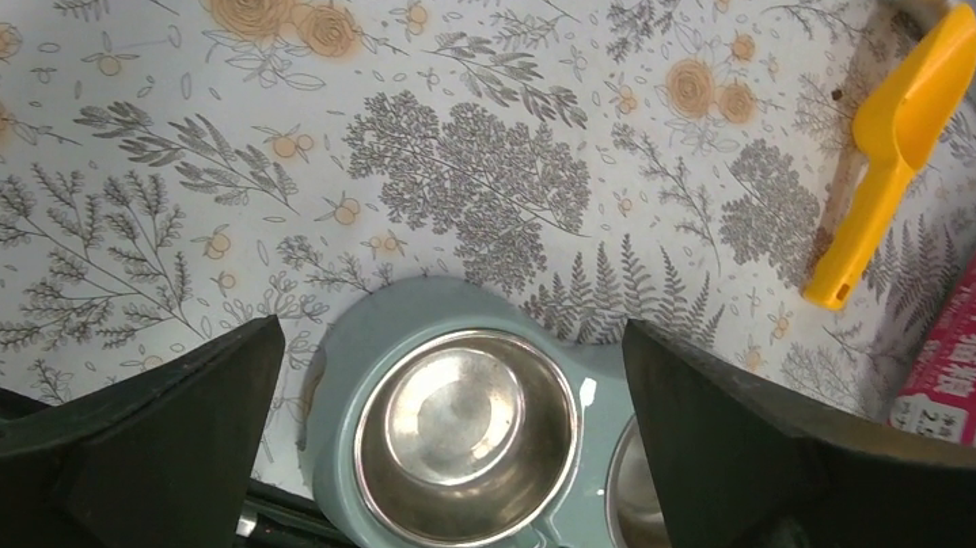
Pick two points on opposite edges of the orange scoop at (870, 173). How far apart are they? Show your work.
True size ≈ 22.4 cm
Edge pixels: (803, 292), (966, 4)
Size in pixels = √((966 - 803)² + (292 - 4)²) = 331 px
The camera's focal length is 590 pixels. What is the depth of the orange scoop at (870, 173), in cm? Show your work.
Depth = focal length · true size / size in pixels = 590 · 22.4 / 331 = 39.9 cm
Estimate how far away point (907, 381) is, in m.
0.431
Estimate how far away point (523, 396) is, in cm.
33.0
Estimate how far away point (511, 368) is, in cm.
31.8
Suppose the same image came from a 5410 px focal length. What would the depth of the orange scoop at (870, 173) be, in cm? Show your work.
Depth = focal length · true size / size in pixels = 5410 · 22.4 / 331 = 366.1 cm
